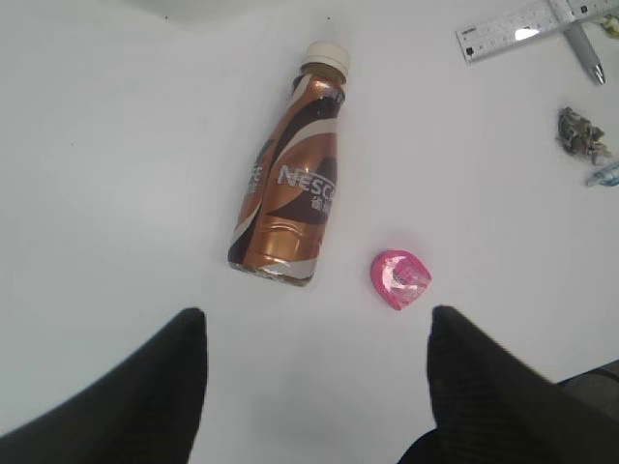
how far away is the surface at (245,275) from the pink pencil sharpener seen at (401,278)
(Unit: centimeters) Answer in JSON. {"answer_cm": 11.2}
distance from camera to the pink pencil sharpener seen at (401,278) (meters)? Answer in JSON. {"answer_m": 0.341}
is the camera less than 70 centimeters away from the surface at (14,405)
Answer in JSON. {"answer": true}
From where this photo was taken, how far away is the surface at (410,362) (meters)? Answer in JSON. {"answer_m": 0.352}
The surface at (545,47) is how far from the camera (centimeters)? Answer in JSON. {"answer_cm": 38.8}
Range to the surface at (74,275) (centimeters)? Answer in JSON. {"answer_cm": 32.2}
